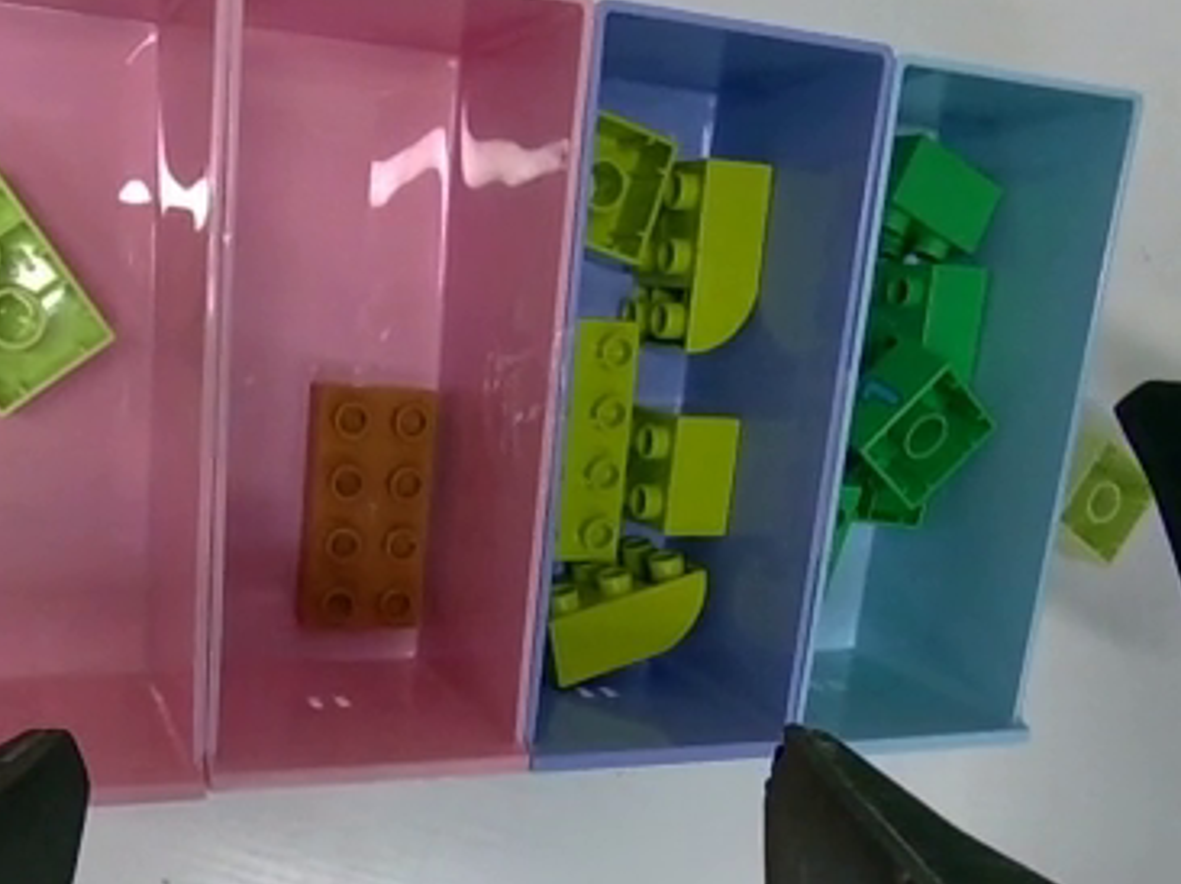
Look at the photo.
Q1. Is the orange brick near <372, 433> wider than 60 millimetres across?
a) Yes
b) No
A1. b) No

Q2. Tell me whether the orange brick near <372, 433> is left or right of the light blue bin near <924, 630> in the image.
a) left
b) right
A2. a) left

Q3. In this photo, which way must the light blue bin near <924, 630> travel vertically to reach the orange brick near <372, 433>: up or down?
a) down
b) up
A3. b) up

